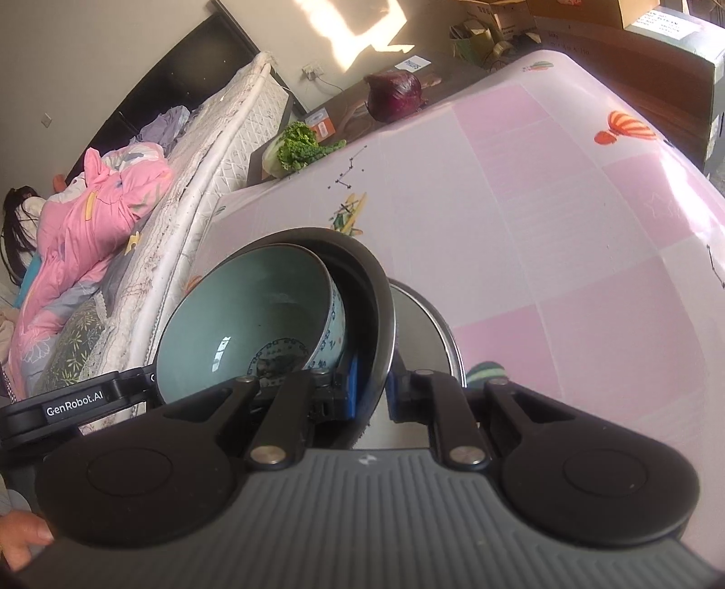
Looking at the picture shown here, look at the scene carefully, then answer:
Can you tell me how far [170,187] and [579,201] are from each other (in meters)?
0.900

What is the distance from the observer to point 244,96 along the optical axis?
41.42 inches

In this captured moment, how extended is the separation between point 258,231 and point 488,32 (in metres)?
1.390

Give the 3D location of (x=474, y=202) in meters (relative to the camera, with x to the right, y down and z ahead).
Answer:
(0.095, -0.067, 0.288)

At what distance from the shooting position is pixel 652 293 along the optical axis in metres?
0.166

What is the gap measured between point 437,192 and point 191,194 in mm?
604

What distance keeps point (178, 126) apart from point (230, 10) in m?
0.665

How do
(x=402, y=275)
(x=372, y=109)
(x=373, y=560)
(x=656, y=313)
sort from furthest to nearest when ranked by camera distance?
1. (x=372, y=109)
2. (x=402, y=275)
3. (x=656, y=313)
4. (x=373, y=560)

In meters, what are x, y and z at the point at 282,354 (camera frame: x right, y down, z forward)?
(-0.049, 0.045, 0.186)

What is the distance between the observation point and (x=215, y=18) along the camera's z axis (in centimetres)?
119.4

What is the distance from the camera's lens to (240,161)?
3.128 feet

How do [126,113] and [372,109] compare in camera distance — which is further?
[126,113]

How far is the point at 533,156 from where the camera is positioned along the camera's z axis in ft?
0.923

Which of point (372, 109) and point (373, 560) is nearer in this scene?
point (373, 560)

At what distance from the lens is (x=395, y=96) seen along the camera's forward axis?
1.583ft

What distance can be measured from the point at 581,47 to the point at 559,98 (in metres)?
0.604

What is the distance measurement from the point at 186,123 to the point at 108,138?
30.35 inches

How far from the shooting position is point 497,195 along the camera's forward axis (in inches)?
10.98

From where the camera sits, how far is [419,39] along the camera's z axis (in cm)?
144.2

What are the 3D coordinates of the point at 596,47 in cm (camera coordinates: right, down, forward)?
(57.9, -58.1, 55.6)

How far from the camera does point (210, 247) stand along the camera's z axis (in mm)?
503

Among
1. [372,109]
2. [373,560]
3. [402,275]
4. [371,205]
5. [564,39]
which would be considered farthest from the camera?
[564,39]

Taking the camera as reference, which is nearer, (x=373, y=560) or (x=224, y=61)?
(x=373, y=560)
